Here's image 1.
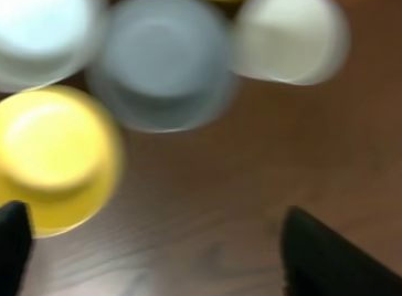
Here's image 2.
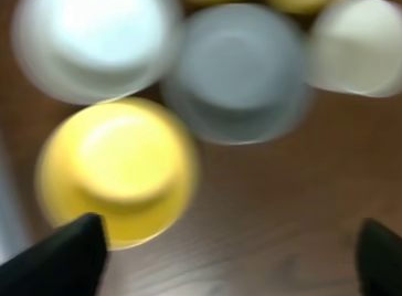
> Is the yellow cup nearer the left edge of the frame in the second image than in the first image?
No.
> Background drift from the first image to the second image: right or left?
Right.
